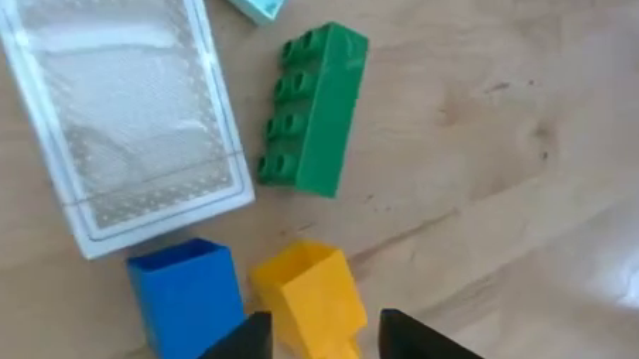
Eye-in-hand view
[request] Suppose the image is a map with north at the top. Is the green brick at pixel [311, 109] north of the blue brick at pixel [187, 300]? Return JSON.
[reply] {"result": "yes"}
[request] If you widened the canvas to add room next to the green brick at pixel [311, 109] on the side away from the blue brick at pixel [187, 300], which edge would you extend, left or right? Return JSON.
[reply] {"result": "right"}
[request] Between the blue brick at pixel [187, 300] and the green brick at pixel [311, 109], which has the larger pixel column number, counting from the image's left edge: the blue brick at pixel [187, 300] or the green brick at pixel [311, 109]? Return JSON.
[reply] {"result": "the green brick"}
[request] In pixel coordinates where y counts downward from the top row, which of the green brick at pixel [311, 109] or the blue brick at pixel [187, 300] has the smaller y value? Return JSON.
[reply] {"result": "the green brick"}
